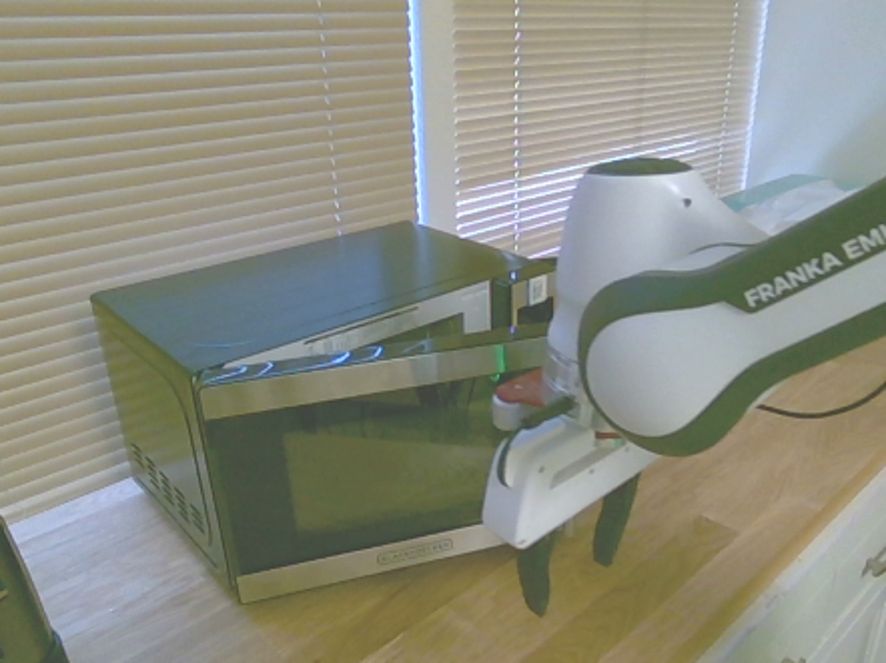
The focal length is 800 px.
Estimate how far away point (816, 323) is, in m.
0.35
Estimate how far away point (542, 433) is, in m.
0.54
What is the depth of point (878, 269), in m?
0.34
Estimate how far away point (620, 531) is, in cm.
66.7
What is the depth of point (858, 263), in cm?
34.0
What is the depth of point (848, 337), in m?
0.35
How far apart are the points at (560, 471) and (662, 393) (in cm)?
17.1
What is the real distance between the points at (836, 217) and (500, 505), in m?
0.29
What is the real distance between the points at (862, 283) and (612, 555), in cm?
39.3
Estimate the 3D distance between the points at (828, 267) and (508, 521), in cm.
27.7
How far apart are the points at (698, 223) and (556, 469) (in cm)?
18.8
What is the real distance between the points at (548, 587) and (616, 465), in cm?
10.7
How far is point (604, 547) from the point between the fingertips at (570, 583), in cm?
4.3
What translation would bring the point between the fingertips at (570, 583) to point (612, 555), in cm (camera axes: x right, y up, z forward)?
3.7, 2.0, 1.4
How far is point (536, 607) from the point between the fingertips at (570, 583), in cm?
4.9
